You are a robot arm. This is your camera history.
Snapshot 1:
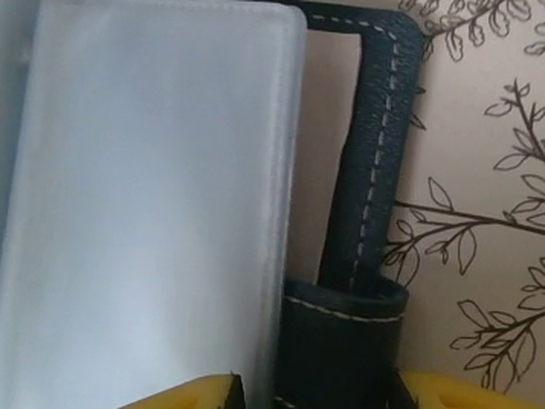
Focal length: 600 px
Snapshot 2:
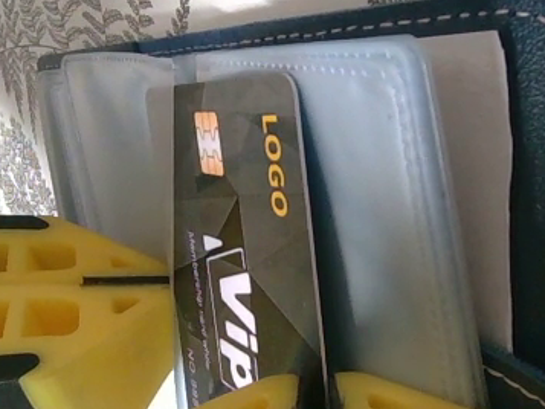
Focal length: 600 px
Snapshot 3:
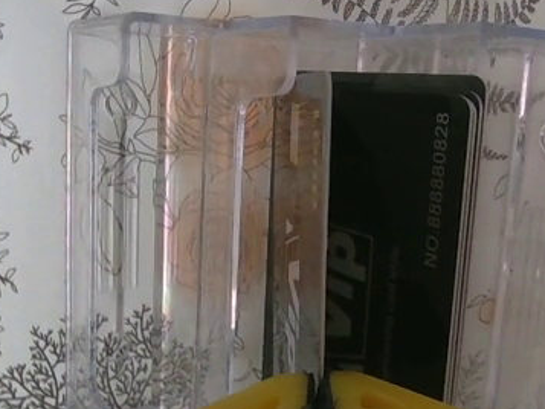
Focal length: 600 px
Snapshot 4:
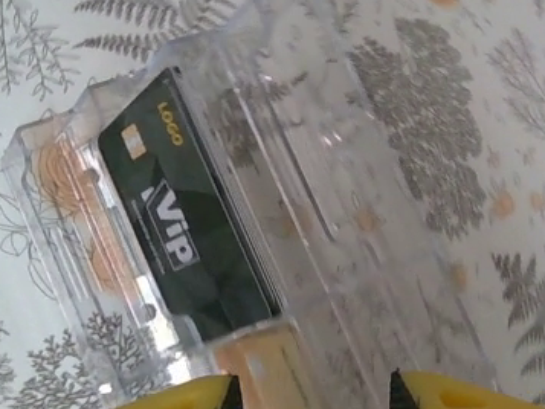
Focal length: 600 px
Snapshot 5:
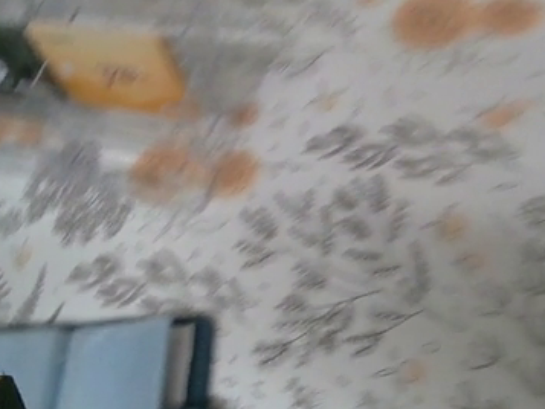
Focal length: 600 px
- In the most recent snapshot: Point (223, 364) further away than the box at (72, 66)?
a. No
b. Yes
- a
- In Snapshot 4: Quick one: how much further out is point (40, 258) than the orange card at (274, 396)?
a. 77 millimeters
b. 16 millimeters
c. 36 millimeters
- c
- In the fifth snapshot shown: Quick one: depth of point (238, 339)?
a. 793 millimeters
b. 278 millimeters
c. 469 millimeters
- b
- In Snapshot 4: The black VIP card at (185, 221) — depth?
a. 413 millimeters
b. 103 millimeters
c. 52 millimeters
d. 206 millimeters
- d
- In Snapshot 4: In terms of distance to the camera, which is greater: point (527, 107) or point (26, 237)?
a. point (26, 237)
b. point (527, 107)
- b
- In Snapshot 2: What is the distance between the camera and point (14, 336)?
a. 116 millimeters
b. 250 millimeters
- a
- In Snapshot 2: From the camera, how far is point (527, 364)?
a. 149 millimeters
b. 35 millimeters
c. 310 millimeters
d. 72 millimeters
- d
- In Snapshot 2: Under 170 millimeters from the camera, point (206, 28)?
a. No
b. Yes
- b
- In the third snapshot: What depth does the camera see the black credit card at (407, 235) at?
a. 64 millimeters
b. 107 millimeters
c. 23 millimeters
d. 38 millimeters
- b
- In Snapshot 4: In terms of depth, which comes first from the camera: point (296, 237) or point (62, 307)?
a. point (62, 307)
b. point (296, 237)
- a
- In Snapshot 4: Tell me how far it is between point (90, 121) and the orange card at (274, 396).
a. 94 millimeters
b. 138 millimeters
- b
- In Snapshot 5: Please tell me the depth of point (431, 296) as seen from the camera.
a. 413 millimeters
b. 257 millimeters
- b
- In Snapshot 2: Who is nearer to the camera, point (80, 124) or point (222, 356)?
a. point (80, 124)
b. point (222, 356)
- b
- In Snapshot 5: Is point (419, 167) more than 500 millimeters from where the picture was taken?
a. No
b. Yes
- a
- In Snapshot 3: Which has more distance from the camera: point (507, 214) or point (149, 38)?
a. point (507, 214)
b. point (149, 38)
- a
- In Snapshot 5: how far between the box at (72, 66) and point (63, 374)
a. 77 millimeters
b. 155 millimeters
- b
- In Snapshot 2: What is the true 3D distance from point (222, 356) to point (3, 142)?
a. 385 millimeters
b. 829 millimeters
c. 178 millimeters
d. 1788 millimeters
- c
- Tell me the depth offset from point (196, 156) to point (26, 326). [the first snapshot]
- 20 millimeters
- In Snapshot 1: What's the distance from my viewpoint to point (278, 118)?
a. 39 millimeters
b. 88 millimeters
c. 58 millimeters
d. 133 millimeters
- b
